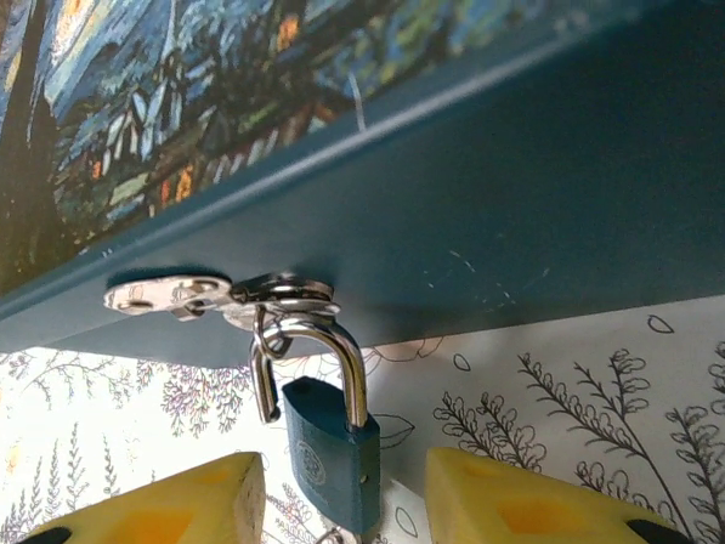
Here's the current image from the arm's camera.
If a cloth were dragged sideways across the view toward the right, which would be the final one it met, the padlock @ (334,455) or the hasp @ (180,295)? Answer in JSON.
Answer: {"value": "the padlock"}
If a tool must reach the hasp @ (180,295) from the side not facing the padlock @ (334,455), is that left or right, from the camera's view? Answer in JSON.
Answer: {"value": "left"}
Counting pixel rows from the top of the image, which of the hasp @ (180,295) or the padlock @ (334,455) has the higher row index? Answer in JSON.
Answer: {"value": "the padlock"}
